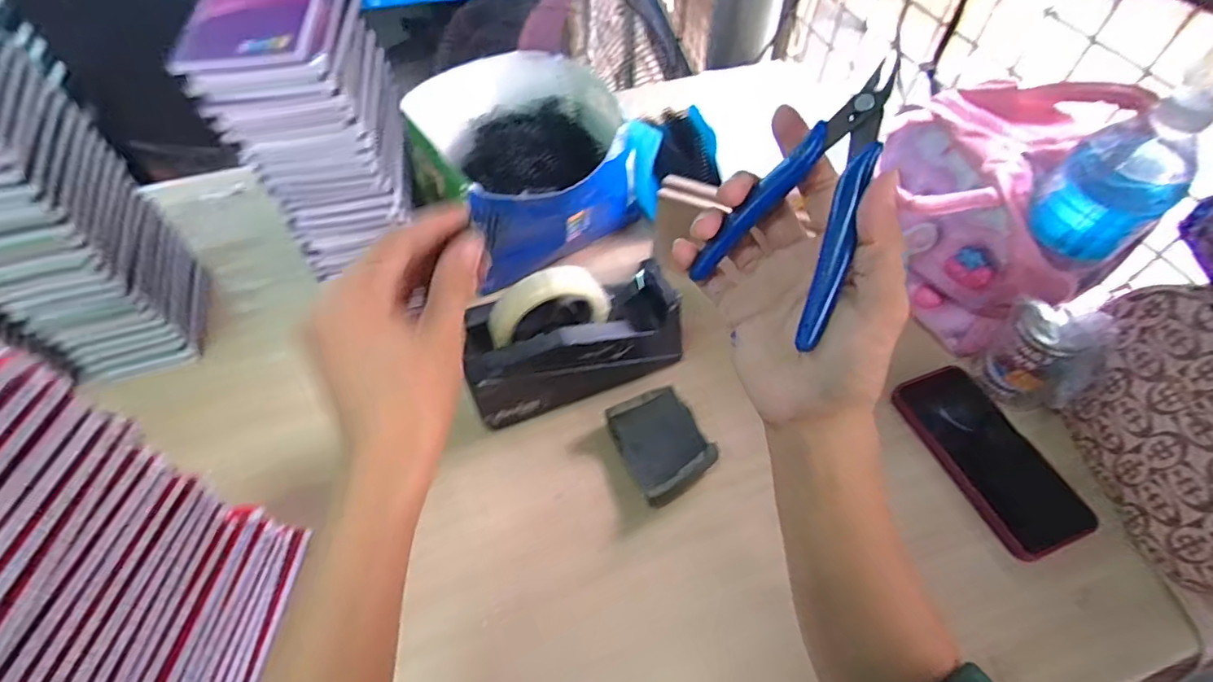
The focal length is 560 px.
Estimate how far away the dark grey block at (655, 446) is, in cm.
47.7
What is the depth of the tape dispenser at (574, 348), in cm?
48.9
